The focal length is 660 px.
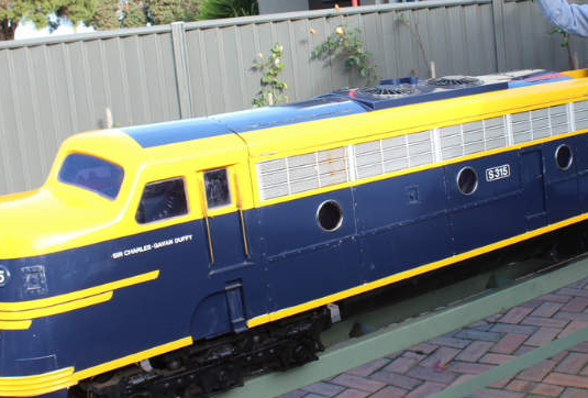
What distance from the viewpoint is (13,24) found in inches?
1366

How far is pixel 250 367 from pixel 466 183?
116 centimetres

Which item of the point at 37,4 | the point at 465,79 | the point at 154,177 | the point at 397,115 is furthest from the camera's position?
the point at 37,4

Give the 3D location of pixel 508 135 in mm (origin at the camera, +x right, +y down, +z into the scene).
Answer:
(939, -276, 2805)

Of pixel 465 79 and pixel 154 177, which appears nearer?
pixel 154 177

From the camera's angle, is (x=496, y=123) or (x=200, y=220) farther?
(x=496, y=123)

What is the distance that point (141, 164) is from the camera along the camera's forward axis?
2143mm

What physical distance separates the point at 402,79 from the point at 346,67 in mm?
4051

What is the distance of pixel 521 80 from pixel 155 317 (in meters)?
2.11

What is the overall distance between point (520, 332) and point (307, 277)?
8.74 ft

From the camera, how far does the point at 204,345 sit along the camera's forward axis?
2.30 metres

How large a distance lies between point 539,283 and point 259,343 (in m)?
1.44

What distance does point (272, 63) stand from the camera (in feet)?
23.0

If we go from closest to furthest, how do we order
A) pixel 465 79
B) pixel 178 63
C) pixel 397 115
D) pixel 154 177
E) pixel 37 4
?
pixel 154 177 → pixel 397 115 → pixel 465 79 → pixel 178 63 → pixel 37 4

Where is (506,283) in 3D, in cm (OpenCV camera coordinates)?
(104, 41, 319)

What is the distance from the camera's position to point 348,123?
2461mm

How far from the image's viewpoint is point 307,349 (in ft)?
8.07

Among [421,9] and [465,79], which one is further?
[421,9]

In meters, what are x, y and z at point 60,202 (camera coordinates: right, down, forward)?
(-0.76, 0.01, 2.23)

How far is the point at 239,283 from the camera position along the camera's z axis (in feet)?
7.48

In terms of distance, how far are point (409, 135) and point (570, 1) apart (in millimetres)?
5924

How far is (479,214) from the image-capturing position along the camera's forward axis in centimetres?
275

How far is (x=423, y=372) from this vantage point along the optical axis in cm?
413
